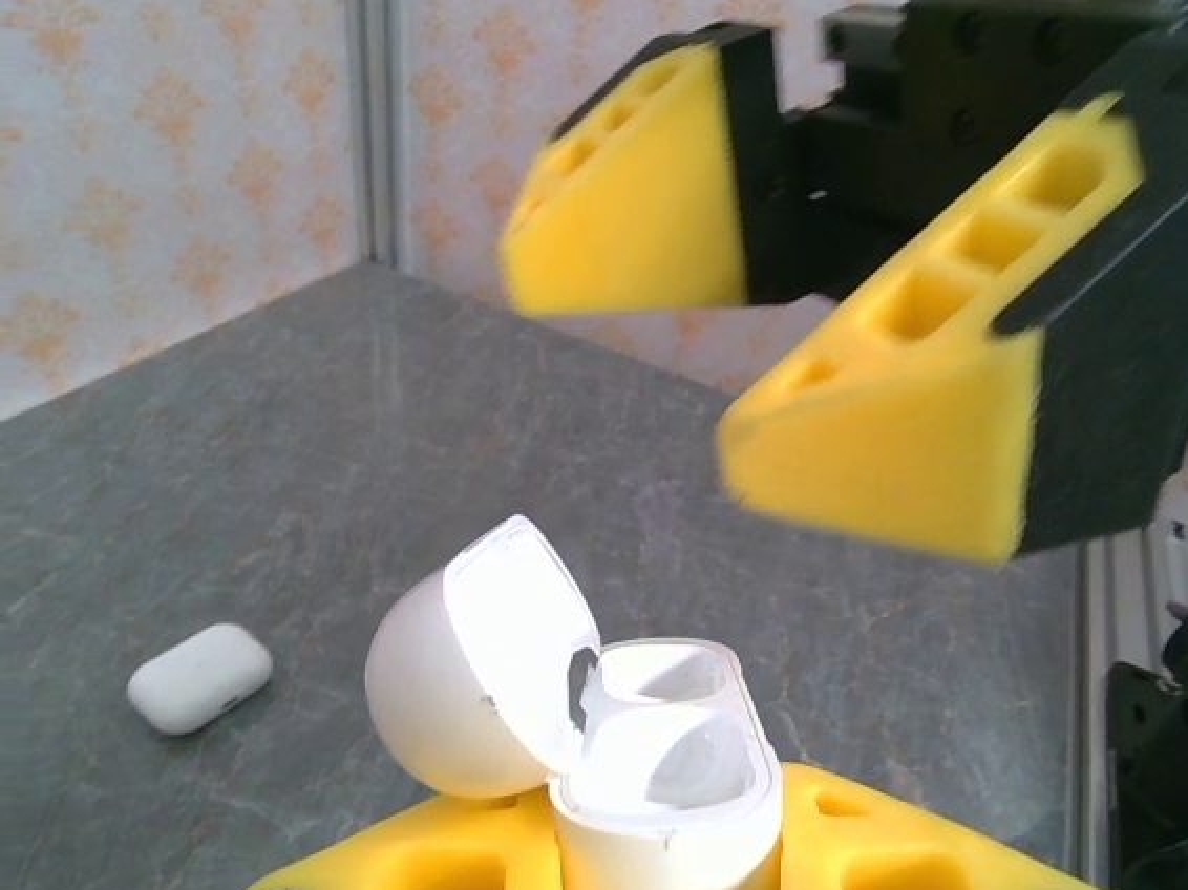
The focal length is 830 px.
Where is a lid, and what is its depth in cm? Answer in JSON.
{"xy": [475, 668], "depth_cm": 6.5}
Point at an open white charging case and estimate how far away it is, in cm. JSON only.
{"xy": [662, 836], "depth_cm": 6.5}
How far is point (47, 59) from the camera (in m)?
0.521
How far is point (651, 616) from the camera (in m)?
0.509
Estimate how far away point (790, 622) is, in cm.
52.5
